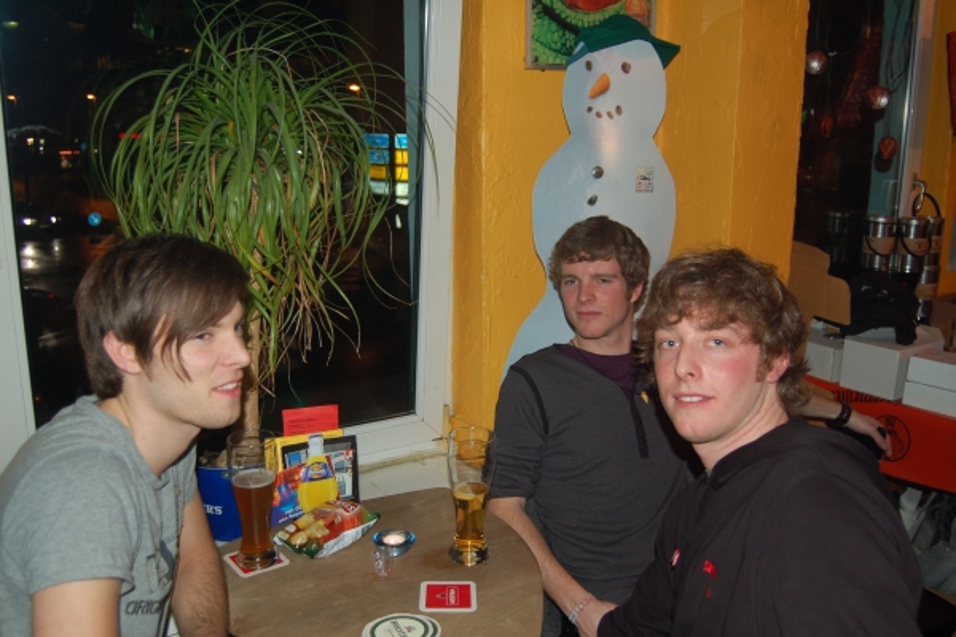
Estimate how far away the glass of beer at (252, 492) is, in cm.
153.1
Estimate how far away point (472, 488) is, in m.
1.519
